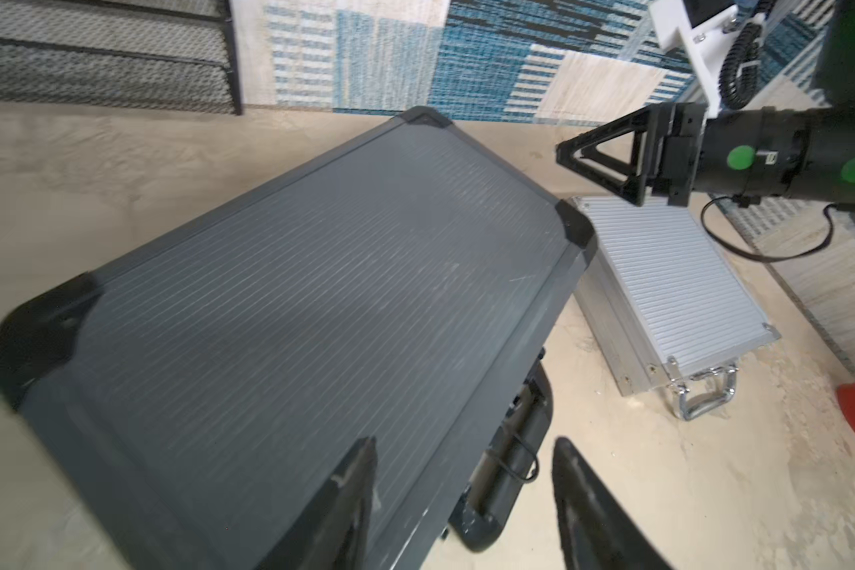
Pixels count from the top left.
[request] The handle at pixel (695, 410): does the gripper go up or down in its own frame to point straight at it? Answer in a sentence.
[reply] In the end effector's frame, the vertical direction toward the handle at pixel (695, 410) is down.
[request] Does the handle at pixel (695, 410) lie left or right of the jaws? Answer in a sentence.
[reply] Measured against the claw, the handle at pixel (695, 410) lies right.
